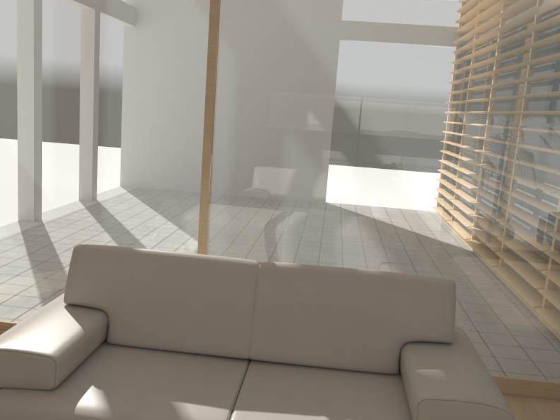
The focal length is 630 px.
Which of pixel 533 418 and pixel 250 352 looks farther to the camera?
pixel 533 418

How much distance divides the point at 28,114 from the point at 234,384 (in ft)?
7.03

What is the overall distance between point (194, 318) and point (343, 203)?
120cm

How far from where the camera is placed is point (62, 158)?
146 inches

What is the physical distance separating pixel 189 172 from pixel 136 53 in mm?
732

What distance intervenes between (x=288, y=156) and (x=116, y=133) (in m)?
1.01

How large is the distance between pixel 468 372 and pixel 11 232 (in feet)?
9.12

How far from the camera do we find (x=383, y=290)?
110 inches

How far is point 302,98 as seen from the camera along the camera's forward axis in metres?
3.51

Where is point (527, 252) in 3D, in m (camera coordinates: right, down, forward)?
(1.38, 0.24, 3.53)

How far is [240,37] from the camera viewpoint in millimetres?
3492

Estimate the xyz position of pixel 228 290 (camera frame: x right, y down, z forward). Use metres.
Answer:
(-0.23, 0.36, 2.82)

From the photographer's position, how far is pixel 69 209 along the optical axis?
3.76 metres

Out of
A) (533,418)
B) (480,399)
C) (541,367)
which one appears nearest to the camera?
(480,399)

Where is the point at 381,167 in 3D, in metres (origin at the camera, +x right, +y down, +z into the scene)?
(0.57, -0.24, 3.53)

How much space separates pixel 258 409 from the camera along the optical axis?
235 cm

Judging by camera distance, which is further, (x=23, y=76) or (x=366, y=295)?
(x=23, y=76)

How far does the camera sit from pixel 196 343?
278 cm

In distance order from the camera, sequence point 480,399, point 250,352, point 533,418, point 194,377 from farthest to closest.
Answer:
point 533,418, point 250,352, point 194,377, point 480,399

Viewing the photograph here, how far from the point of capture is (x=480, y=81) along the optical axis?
11.2 feet

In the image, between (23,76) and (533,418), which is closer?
(533,418)

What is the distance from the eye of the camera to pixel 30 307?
3879mm

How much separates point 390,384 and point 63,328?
55.0 inches
